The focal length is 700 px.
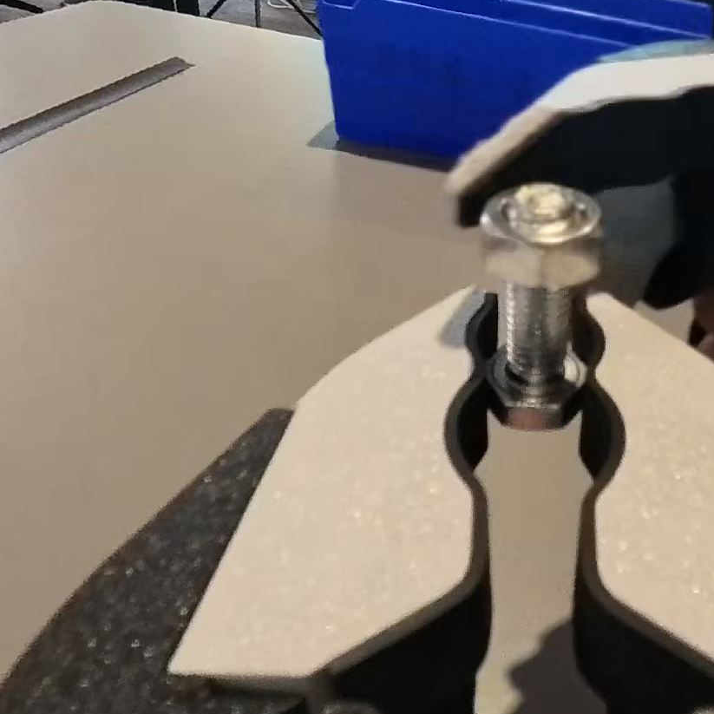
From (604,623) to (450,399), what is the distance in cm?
3.8

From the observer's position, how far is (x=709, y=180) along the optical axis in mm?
134

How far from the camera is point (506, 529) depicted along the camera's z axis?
0.816 feet

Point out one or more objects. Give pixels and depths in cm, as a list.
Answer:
- grey table (24, 376): 32.4 cm
- blue bin (474, 60): 45.6 cm
- upright bolt (536, 304): 9.6 cm
- nut (531, 398): 10.5 cm

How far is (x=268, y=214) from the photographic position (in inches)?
17.38

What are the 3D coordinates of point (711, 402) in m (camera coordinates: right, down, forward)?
(0.050, 0.006, 0.088)

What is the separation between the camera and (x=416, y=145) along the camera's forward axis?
1.706 ft

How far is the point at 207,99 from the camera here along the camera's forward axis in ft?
1.950

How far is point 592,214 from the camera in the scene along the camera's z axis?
9.3cm

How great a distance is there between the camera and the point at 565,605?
222 mm

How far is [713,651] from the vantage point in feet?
0.195

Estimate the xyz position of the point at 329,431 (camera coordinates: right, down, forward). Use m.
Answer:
(-0.002, 0.010, 0.095)
